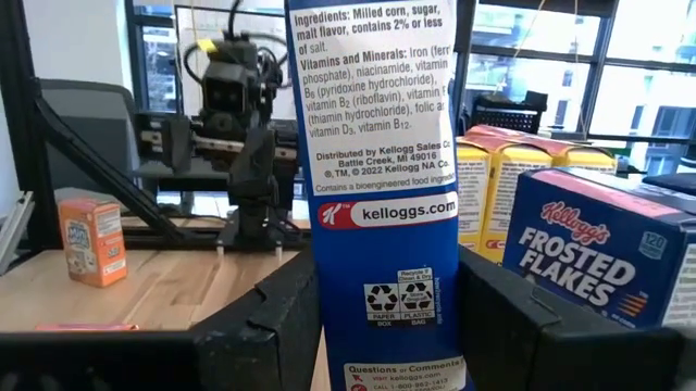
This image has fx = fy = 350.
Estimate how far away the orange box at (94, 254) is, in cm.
52.1
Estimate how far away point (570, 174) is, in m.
0.152
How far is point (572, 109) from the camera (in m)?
3.744
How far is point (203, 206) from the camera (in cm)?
92.4
